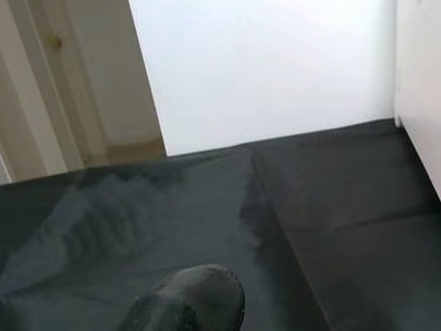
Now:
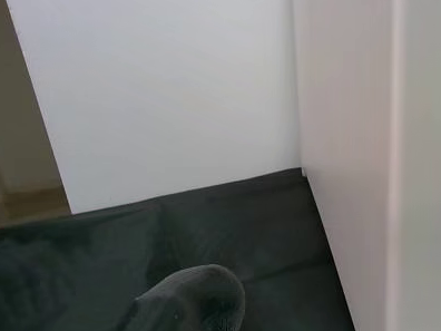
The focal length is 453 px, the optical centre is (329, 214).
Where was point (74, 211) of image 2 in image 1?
[169, 153]
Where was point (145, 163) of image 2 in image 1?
[237, 108]
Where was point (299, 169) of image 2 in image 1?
[391, 120]
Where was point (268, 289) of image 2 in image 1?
[368, 234]
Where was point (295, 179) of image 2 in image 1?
[389, 129]
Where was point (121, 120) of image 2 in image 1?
[216, 63]
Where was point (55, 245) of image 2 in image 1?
[153, 183]
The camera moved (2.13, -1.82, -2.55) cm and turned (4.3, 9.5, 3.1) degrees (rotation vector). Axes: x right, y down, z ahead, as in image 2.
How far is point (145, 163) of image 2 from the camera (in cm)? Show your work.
In image 1: (237, 108)
Lens distortion: small
With the camera's turn undone = (237, 108) rotated by (-4.3, -9.5, -3.1) degrees = (152, 146)
Disparity in y = 146 - 163 = -17 px
Pixels from centre = 146 - 214 = -68 px
Depth = (focal length * move down - pixels from centre * move ahead) / disparity = (453 * (-1.82) - (-68) * (-2.55)) / (-17) = (-824.46 - 173.4) / (-17) = -997.86 / (-17) = 58.7 cm
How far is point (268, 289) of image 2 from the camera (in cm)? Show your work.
In image 1: (368, 234)
Lens distortion: small
With the camera's turn undone = (368, 234) rotated by (-4.3, -9.5, -3.1) degrees = (295, 268)
Disparity in x = 295 - 268 = 27 px
Pixels from centre = 295 - 329 = -34 px
Depth = (focal length * move right - pixels from centre * move ahead) / disparity = (453 * 2.13 - (-34) * (-2.55)) / 27 = (964.89 - 86.7) / 27 = 878.19 / 27 = 32.5 cm
